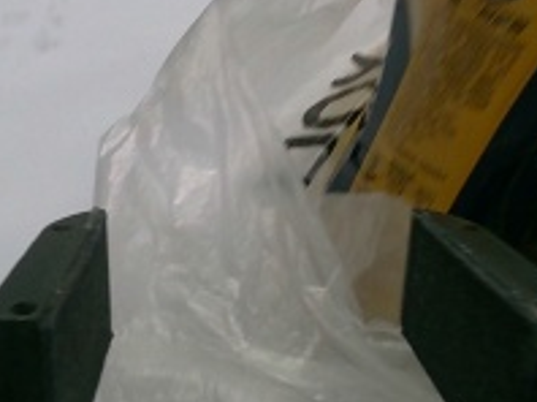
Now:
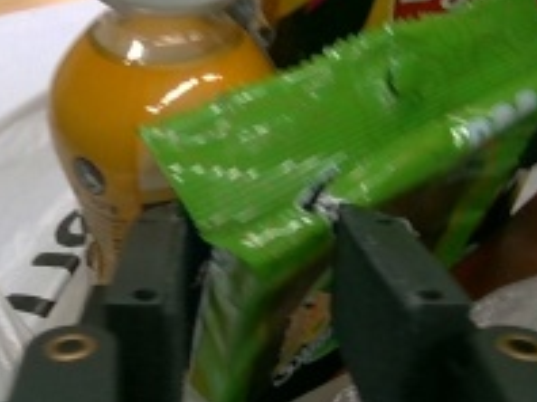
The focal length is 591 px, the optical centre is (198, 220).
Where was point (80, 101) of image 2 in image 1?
out of view
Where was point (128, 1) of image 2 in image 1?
out of view
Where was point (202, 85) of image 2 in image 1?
out of view
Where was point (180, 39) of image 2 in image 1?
out of view
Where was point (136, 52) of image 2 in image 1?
out of view
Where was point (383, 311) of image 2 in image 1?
on the gripper
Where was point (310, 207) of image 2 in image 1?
out of view
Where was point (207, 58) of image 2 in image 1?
out of view
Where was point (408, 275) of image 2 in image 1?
on the gripper
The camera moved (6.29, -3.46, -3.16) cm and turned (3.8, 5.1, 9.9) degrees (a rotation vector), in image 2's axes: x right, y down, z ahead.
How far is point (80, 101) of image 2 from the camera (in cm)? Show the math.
Same point in image 1: out of view, so can't triangulate
Estimated depth ≈ 13.8 cm
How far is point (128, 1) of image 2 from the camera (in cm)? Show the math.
Same point in image 1: out of view, so can't triangulate
Estimated depth ≈ 12.6 cm
